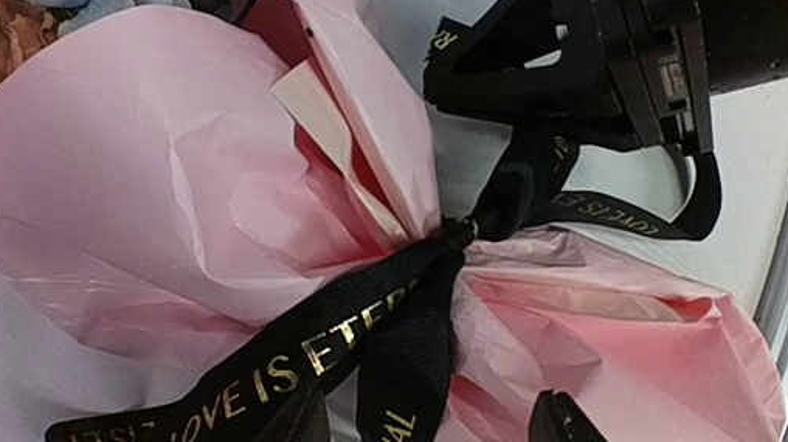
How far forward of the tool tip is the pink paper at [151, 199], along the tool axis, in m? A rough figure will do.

~0.03 metres.

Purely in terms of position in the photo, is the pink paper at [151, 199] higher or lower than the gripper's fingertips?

Higher.

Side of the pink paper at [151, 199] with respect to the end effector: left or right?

Left.

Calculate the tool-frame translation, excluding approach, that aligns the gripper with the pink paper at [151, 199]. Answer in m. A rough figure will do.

Left: 0.06 metres, then up: 0.03 metres.

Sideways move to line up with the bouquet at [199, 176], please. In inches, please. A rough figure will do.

Left: 2 inches.

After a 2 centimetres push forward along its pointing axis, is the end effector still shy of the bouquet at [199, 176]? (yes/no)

Yes.

